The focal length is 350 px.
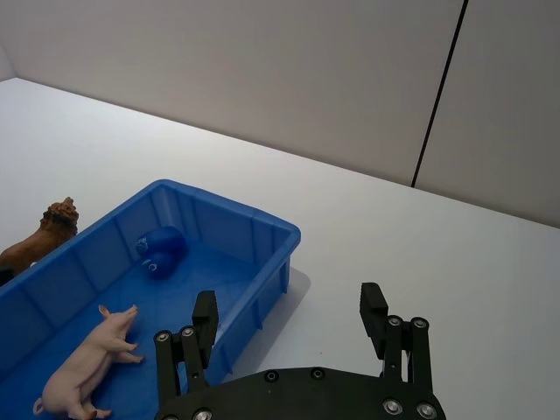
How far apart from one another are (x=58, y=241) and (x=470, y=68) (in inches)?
18.95

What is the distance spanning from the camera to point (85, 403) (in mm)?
250

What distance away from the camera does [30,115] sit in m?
0.68

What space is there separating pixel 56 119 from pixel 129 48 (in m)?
0.21

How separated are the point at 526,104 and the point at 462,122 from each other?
0.07 metres

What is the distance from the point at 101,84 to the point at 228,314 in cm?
65.2

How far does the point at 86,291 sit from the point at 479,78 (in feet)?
1.55

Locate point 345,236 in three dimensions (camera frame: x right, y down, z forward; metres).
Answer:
(0.080, 0.032, 0.414)

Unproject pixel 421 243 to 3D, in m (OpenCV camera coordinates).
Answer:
(0.168, 0.039, 0.403)

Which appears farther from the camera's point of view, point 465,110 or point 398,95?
point 398,95

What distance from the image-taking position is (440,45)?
1.262 ft

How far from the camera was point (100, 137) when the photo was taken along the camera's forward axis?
0.61 m

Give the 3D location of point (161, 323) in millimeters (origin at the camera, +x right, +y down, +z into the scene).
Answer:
(-108, 105, 318)

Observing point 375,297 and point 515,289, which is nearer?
point 375,297

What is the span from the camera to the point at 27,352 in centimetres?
29.1

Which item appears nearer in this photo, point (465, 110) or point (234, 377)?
point (234, 377)

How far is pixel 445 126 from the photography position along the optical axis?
1.412 feet

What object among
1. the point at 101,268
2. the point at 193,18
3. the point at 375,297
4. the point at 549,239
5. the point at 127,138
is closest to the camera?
the point at 375,297

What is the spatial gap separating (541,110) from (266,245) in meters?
0.33

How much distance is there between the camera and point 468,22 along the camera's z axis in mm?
361

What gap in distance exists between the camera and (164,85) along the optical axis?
0.62m

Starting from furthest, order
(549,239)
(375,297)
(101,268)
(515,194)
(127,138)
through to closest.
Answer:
1. (127,138)
2. (515,194)
3. (549,239)
4. (101,268)
5. (375,297)

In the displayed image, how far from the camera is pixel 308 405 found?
100 millimetres
